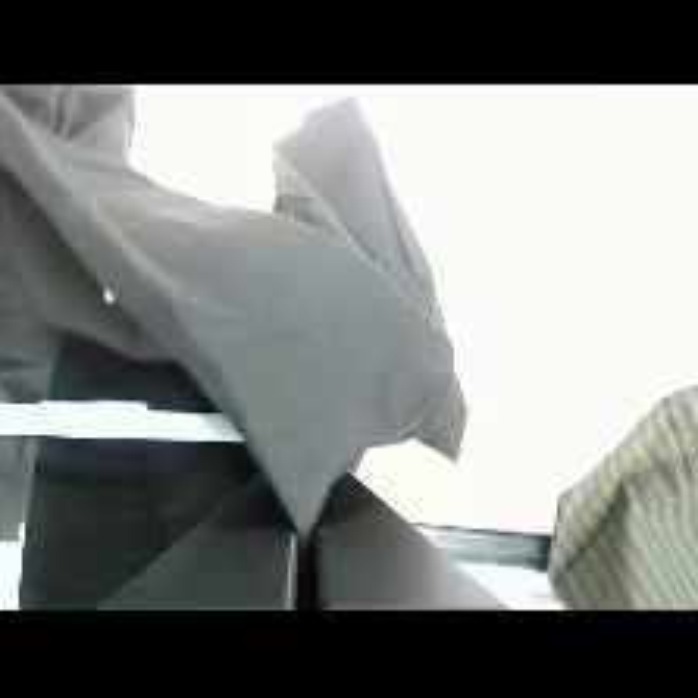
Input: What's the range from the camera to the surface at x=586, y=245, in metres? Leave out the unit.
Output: 0.456
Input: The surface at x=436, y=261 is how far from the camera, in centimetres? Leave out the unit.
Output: 43.7
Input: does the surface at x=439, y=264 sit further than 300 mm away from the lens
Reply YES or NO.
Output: YES
